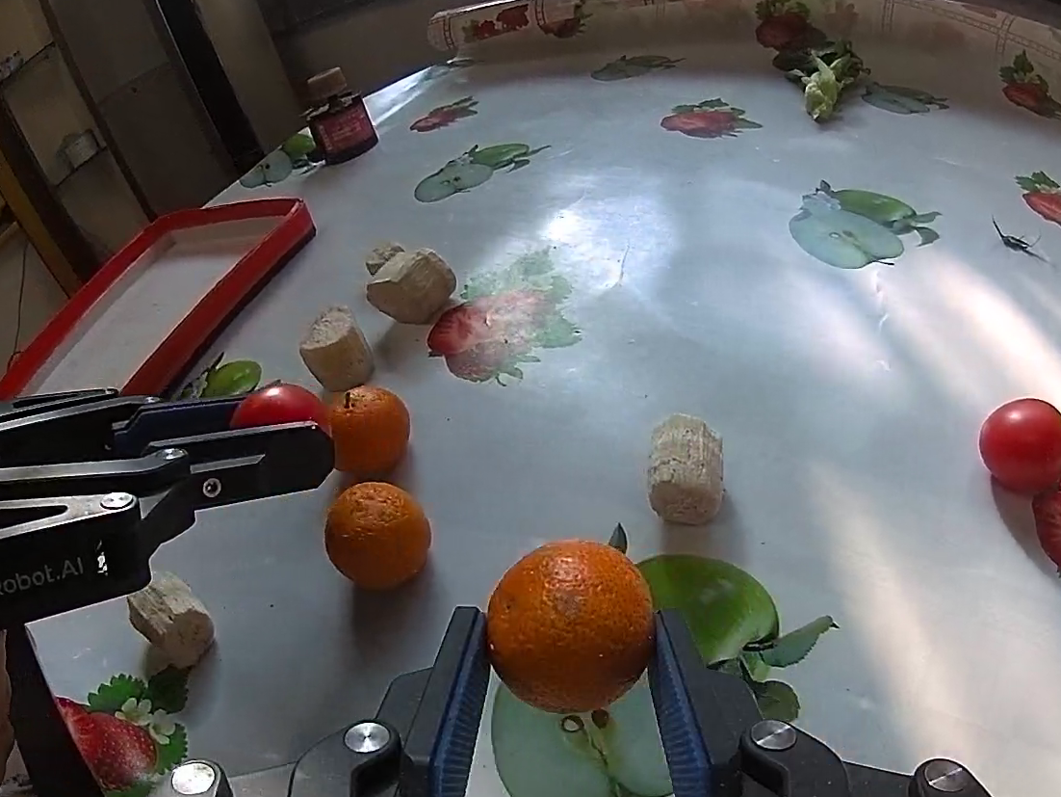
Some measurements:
To tow the large orange seen at [369, 419] farther from the small orange seen at [573, 615], which way should the robot drag it, right or left?
Answer: left
If a scanner read this picture from top to bottom, which of the small orange seen at [573, 615] or the large orange seen at [369, 419] would get scanned first?
Answer: the large orange
If a photographer sorted just the small orange seen at [573, 615] and the large orange seen at [369, 419] into near and far layers, would the small orange seen at [573, 615] go in the background or the foreground?
Answer: the foreground
If the small orange seen at [573, 615] were moved to the other side of the large orange seen at [369, 419], which way would it travel in the picture, right or left?
Answer: left
